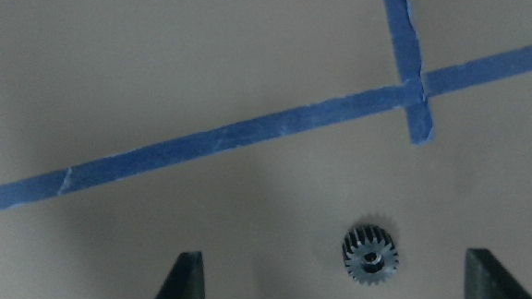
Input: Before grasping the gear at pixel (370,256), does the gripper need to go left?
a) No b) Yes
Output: a
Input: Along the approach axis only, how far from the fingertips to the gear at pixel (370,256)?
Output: 1.8 cm.
